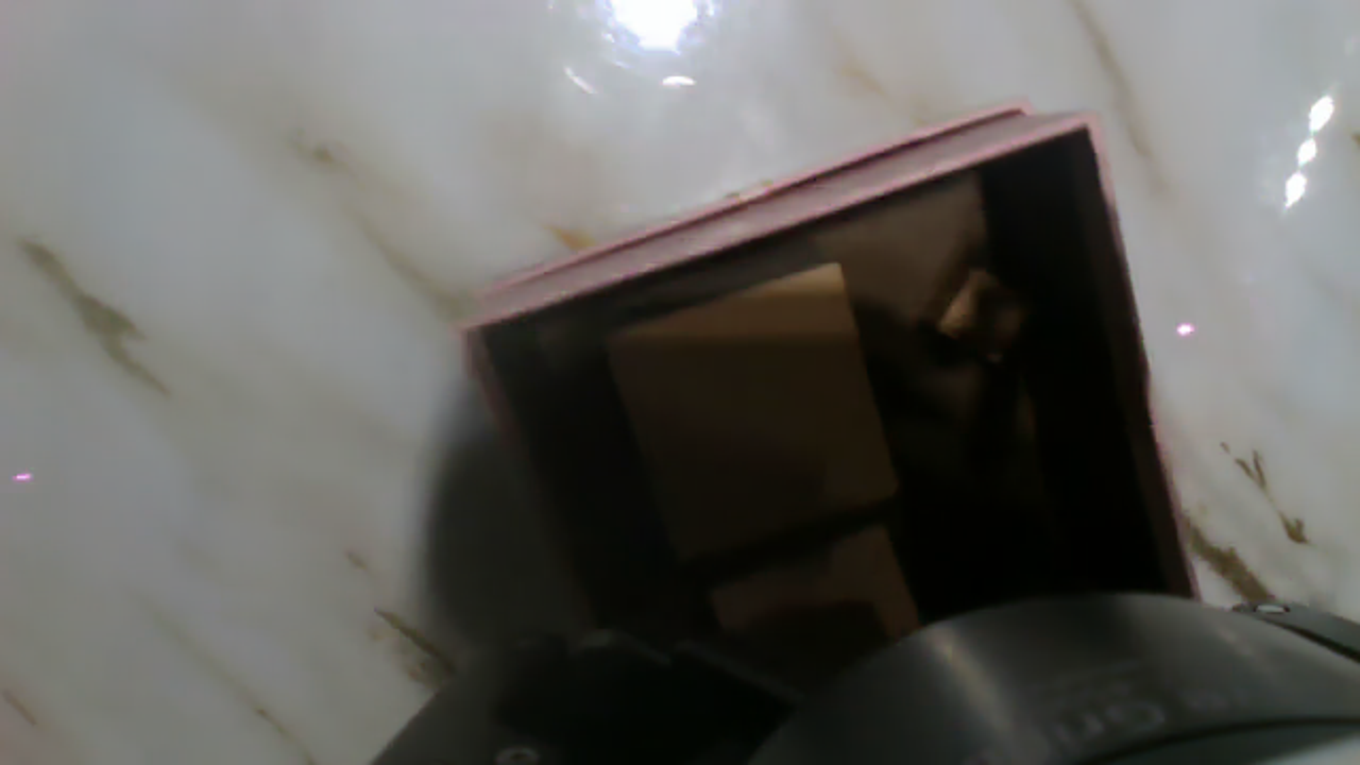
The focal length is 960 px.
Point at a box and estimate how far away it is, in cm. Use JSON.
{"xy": [814, 385], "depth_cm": 22.7}
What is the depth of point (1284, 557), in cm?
31.9
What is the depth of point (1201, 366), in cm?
30.2
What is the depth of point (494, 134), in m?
0.273
